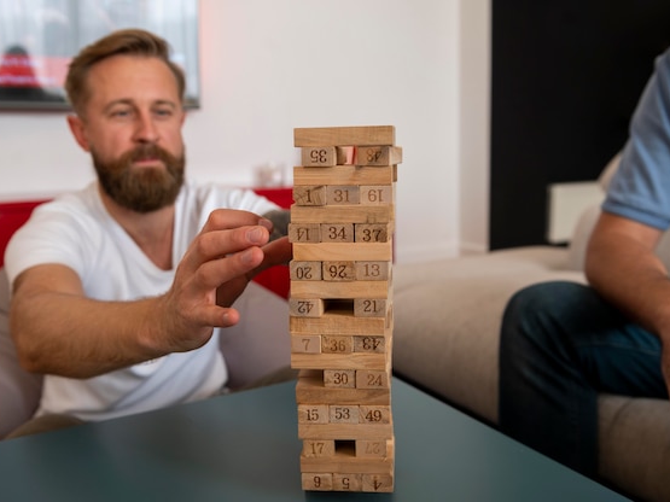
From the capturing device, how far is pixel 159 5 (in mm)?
2663

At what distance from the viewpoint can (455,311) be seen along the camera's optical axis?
5.61ft

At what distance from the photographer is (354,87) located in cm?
319

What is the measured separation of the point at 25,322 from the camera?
0.93 m

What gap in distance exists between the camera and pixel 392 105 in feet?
10.9

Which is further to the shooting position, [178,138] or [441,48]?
[441,48]

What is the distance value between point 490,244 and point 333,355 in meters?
3.22

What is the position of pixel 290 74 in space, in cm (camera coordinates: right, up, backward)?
(-21, 84, -307)

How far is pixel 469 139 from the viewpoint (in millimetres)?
3723

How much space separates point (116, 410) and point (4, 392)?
0.28 meters

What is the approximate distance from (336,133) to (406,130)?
290cm

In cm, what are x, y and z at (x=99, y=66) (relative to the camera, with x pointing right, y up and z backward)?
(-46, 36, -125)

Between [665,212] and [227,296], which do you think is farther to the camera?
[665,212]

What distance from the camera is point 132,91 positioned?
48.4 inches

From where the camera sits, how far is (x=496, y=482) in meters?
0.75

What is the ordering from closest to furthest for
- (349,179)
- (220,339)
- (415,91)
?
(349,179) < (220,339) < (415,91)

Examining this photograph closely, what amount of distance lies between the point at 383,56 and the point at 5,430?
8.52ft

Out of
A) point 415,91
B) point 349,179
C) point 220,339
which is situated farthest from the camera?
point 415,91

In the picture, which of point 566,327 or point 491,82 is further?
point 491,82

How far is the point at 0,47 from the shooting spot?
2403 mm

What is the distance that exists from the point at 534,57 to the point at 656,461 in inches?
107

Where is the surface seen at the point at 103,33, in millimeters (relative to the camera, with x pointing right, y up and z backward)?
(-933, 877, -2576)

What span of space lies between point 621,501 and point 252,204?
0.74m
